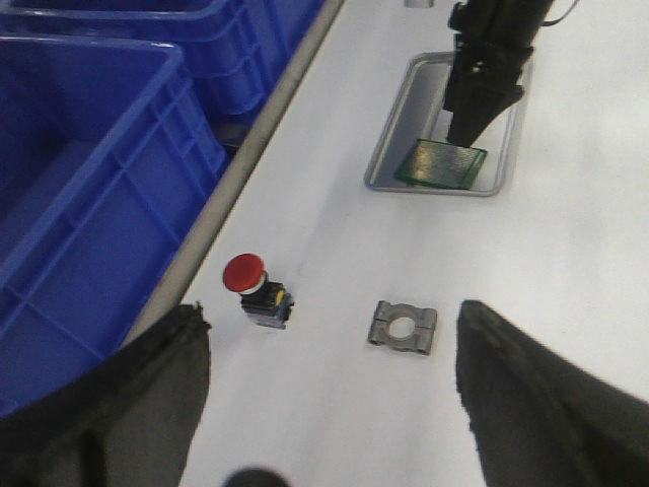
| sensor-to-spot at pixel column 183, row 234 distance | 21.6 in |
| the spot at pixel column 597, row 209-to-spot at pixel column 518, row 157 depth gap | 2.6 in |
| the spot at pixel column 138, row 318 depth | 19.2 in |
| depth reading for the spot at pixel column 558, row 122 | 20.5 in |
